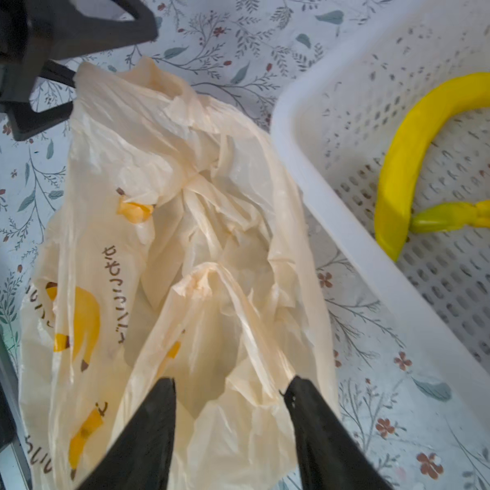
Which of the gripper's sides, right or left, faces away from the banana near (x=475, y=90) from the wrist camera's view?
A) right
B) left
B
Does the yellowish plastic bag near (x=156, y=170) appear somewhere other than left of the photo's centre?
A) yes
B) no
B
